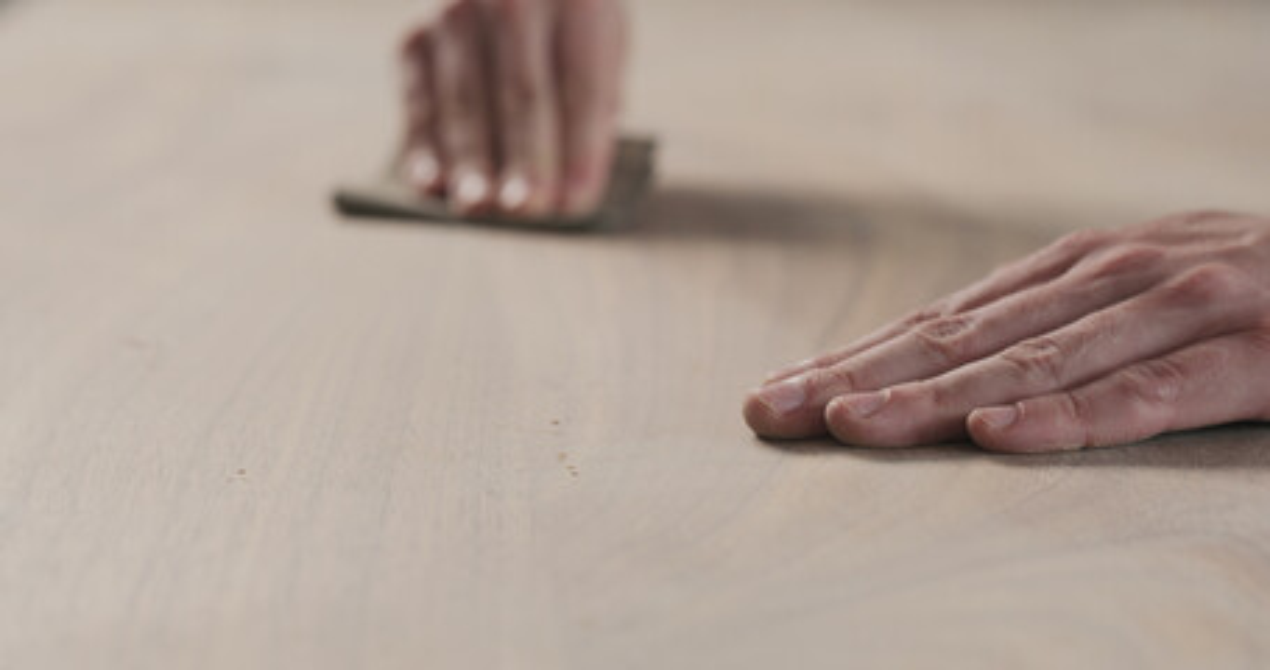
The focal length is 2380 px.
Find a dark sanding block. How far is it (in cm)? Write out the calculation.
Location: (436, 210)
Edge pixels: (336, 207), (648, 185)
Span in the image = √((648 - 336)² + (207 - 185)²) = 313 px
True span ≈ 11.0 cm
Depth = focal length · true span / span in the image = 2380 · 11.0 / 313 = 83.6 cm
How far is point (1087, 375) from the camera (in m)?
0.61
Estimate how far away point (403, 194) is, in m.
0.83
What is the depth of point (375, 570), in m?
0.54
